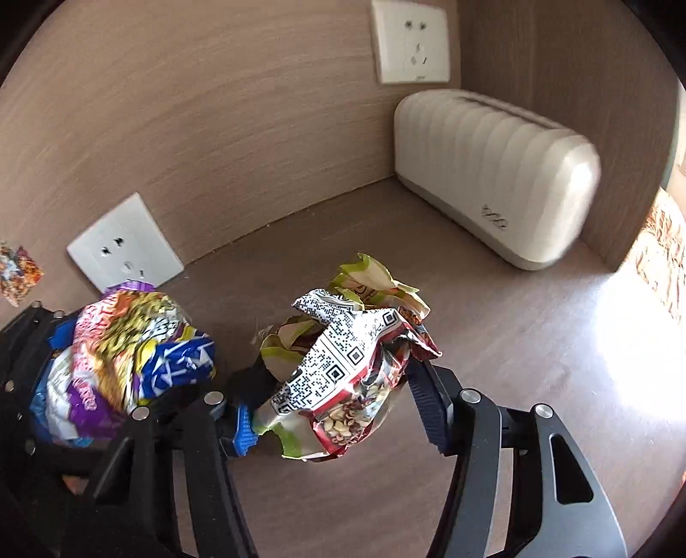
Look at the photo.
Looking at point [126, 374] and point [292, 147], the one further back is point [292, 147].
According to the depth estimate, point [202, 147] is 15.3 centimeters from the camera.
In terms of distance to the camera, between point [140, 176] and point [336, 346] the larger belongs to point [140, 176].
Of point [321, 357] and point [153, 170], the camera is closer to point [321, 357].
